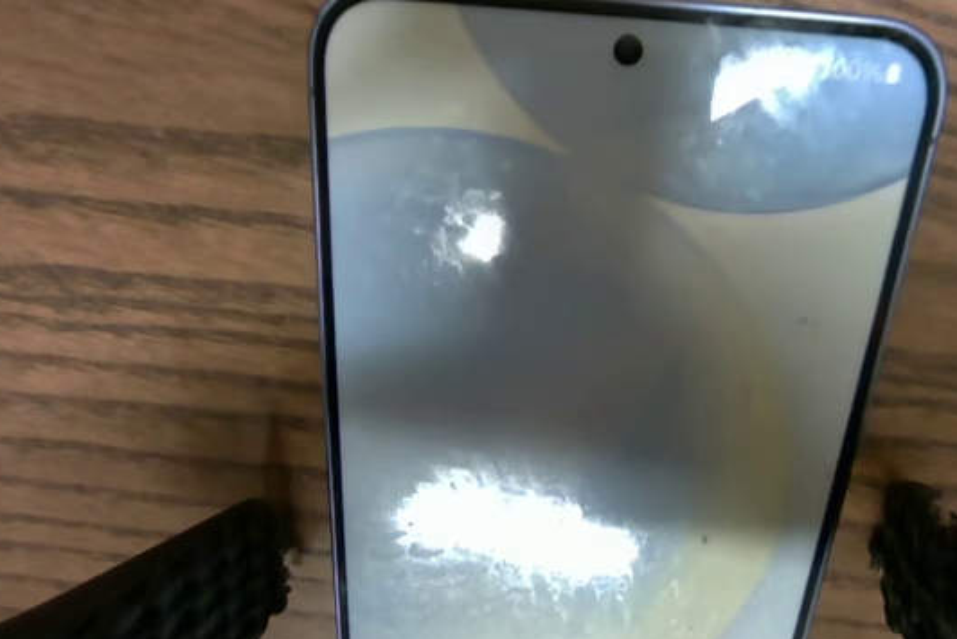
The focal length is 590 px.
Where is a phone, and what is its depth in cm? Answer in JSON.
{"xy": [599, 308], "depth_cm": 8.1}
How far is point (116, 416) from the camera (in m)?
0.093
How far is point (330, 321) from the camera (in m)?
0.083
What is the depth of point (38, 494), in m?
0.098
